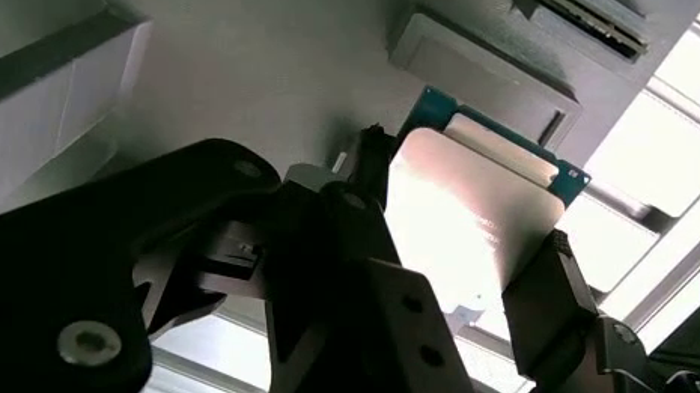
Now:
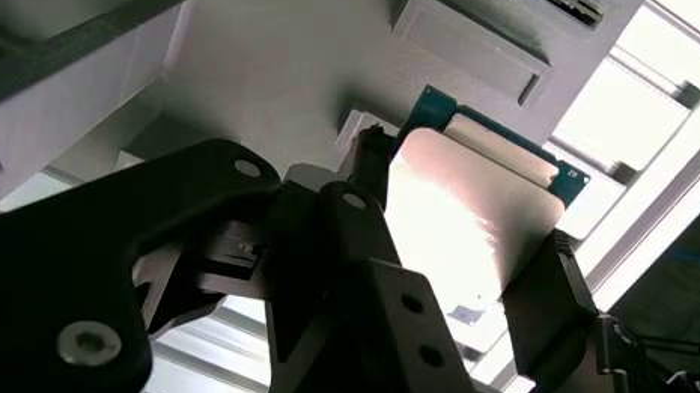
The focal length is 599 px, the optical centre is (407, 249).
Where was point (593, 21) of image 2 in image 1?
[634, 53]
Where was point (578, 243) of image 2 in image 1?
[602, 295]
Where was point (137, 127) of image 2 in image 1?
[91, 167]
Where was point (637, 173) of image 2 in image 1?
[672, 220]
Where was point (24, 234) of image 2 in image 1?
on the gripper
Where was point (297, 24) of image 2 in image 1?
[275, 51]
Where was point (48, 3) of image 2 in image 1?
out of view
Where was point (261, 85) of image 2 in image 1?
[234, 121]
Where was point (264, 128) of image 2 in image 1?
hidden
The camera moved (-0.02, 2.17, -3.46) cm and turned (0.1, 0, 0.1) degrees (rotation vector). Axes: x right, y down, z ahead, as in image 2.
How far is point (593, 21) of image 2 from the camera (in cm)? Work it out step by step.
Match in image 1: (634, 53)
Lens distortion: small
With the camera's turn undone = (634, 53) rotated by (-0.1, 0, -0.1) degrees = (634, 54)
Shift in x = 634 - 593 = 41 px
Pixels from centre = 634 - 407 = 227 px
Depth = (focal length × move right - pixels from centre × move ahead) / shift = (599 × (-0.02) - 227 × (-3.46)) / 41 = (-11.98 - (-785.42)) / 41 = 773.44 / 41 = 18.9 cm
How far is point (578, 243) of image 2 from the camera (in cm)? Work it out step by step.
Match in image 1: (602, 295)
Lens distortion: small
With the camera's turn undone = (602, 295) rotated by (-0.1, 0, -0.1) degrees = (602, 296)
Shift in y = 296 - 243 = 53 px
Pixels from centre = 296 - 249 = 47 px
Depth = (focal length × move down - pixels from centre × move ahead) / shift = (599 × 2.17 - 47 × (-3.46)) / 53 = (1299.83 - (-162.62)) / 53 = 1462.45 / 53 = 27.6 cm
